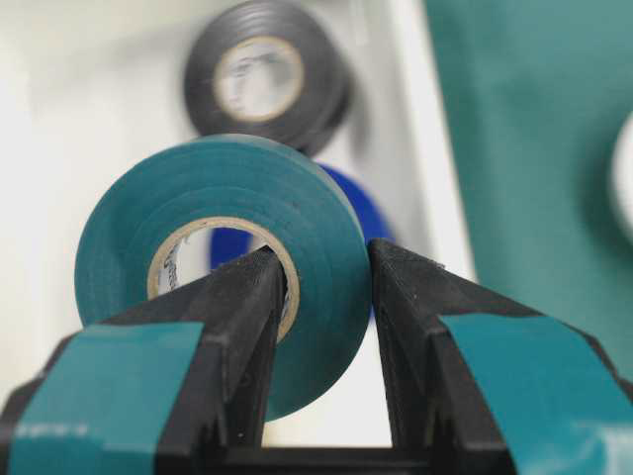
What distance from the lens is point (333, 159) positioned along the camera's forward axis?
0.855 ft

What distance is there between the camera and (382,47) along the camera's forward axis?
258 millimetres

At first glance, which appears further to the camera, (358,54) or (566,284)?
(358,54)

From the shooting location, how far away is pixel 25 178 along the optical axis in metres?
0.296

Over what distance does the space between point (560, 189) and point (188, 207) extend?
16.5cm

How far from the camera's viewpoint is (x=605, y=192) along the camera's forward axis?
0.760 feet

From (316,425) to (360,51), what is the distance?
15.4 centimetres

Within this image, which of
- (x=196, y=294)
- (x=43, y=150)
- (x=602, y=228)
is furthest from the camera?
(x=43, y=150)

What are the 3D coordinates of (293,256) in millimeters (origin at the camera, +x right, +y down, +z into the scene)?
(-3, 5, 124)

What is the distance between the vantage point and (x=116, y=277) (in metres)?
0.125

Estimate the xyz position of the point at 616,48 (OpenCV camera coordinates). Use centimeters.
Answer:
(11.8, -7.0, 23.7)

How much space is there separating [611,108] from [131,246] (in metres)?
0.192

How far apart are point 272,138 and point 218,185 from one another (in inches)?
5.23

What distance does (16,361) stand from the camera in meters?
0.091

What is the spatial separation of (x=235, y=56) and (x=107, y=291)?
6.35 inches

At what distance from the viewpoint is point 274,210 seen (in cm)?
12.2

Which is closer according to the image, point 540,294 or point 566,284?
point 540,294

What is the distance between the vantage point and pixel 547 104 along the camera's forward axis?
9.52 inches

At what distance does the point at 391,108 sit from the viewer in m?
0.256

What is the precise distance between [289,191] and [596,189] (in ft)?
0.517

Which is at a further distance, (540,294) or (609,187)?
(609,187)

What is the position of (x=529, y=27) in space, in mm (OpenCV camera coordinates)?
(88, -81, 248)

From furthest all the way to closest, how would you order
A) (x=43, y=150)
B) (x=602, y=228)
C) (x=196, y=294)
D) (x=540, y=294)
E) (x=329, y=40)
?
(x=43, y=150), (x=329, y=40), (x=602, y=228), (x=540, y=294), (x=196, y=294)
